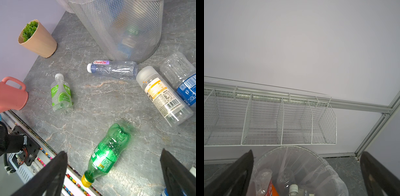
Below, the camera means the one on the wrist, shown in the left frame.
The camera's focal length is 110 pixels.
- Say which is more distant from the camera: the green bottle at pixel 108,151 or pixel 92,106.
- Pixel 92,106
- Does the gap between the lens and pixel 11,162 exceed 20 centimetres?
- Yes
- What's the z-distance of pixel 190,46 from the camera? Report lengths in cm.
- 29.0 centimetres
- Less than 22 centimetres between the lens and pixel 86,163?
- No
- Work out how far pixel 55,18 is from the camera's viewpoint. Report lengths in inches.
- 29.7 inches
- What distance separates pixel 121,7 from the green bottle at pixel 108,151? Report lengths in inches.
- 11.5 inches
